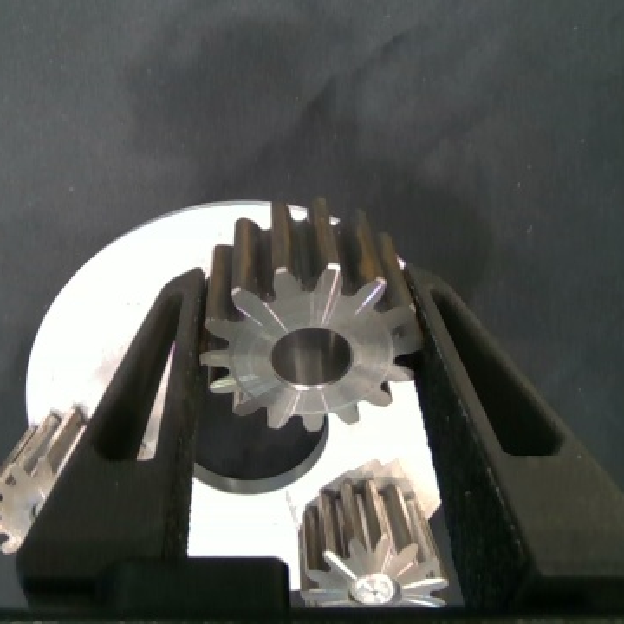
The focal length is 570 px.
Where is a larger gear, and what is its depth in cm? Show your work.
Pixel: (307, 300)
Endpoints: (207, 305), (417, 325)
Apparent span = sqrt((417 - 207)^2 + (325 - 305)^2) = 211 px
Real span: about 3.8 cm
Distance from the camera = focal length * real span / apparent span = 570 * 3.8 / 211 = 10.3 cm
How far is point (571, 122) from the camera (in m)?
0.14
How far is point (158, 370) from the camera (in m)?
0.09
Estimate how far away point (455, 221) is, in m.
0.15
